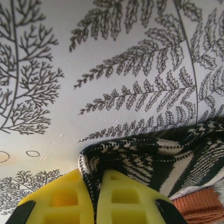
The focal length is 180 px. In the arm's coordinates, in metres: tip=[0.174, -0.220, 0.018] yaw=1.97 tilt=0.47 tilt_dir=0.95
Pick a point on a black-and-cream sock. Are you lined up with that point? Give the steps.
Black-and-cream sock: at (160, 153)
Spot straight below the gripper: (91, 165)
Error right in the image ≈ 0.033 m
Error up in the image ≈ 0.012 m
Image right, in the arm's axes = (cos(yaw), sin(yaw)) = (cos(1.97), sin(1.97)) = (-0.389, 0.921)
Image up, in the arm's axes = (-sin(yaw), cos(yaw)) = (-0.921, -0.389)
Move = error right · image right + error up · image up = 0.033 · (-0.389, 0.921) + 0.012 · (-0.921, -0.389) = (-0.024, 0.026) m
New position = tip + move = (0.174, -0.220) + (-0.024, 0.026) = (0.150, -0.194) m
Length of the move = √((-0.024)² + 0.026²) = 0.035 m
Lined up (within 0.02 m)? 0.035 ≥ 0.02, so no
